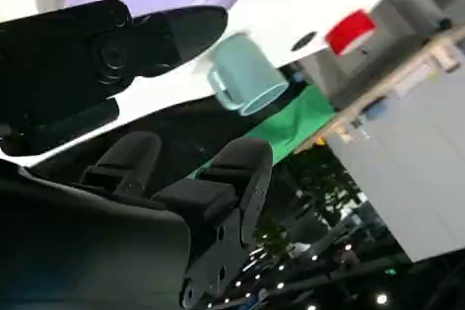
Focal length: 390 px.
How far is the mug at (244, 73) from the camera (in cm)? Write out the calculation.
Actual size ≈ 8.9 cm
Endpoints: (217, 97), (265, 56)
Size in pixels = √((265 - 217)² + (97 - 56)²) = 63 px
Depth = focal length · actual size / size in pixels = 390 · 8.9 / 63 = 55.1 cm
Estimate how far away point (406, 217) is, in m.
2.672
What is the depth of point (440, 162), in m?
2.320
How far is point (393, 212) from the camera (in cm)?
273.3
